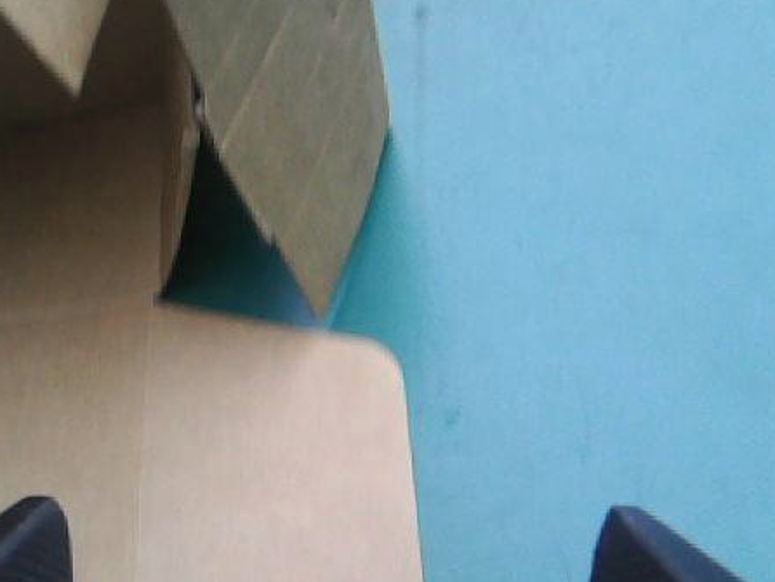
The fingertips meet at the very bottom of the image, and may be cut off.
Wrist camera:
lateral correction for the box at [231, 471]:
left
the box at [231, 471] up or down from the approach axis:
down
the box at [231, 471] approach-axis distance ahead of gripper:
16.9 cm
